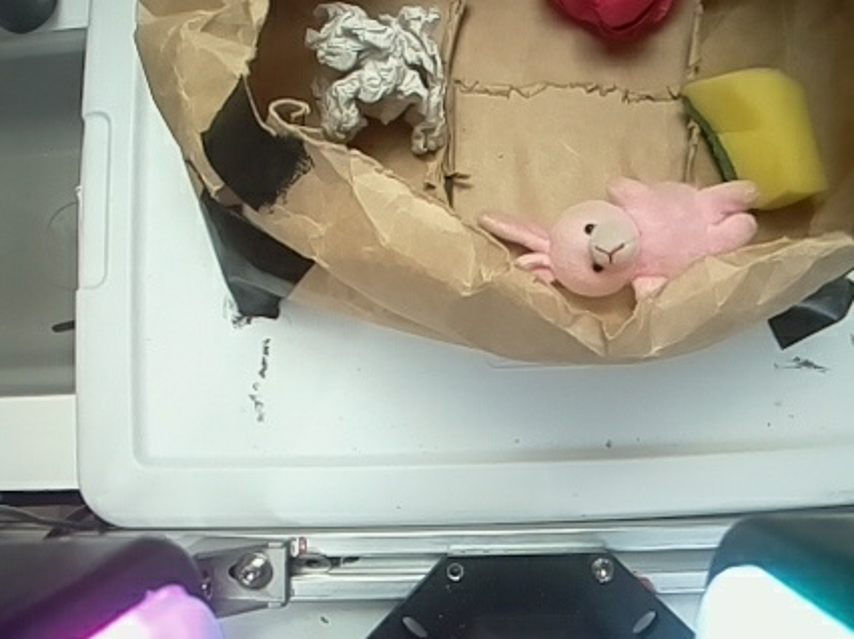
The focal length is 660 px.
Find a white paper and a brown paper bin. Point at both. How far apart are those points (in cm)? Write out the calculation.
White paper: pixel (373, 69), depth ≈ 24.5 cm
Brown paper bin: pixel (209, 7), depth ≈ 19.7 cm
Offset in the image plane ≈ 4.6 cm
Depth offset = 24.5 - 19.7 = 4.8 cm
Straight-line distance = √(offset in the image plane² + depth offset²) = √(4.6² + 4.8²) = 6.6 cm
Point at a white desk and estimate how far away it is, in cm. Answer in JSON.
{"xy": [530, 439], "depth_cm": 28.0}
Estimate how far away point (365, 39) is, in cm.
23.8
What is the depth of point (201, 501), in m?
0.282
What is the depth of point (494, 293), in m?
0.168
